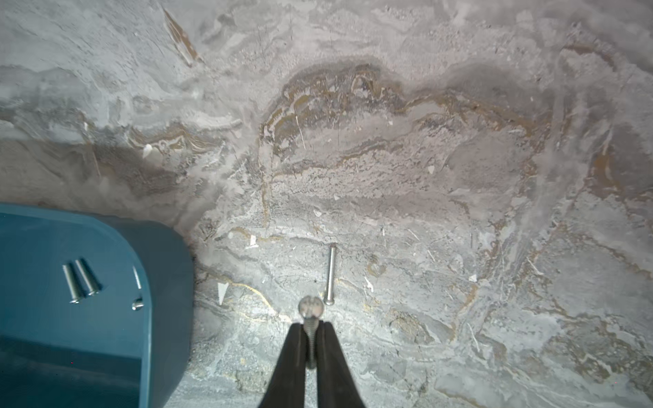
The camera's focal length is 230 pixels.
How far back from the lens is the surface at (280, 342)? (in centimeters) ~19.6 cm
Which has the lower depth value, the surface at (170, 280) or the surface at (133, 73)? the surface at (170, 280)
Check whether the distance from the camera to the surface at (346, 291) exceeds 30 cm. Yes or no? no
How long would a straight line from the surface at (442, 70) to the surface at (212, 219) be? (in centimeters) ~21.7 cm
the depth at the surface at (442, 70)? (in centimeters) ~18.4 cm
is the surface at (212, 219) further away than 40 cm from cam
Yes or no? no
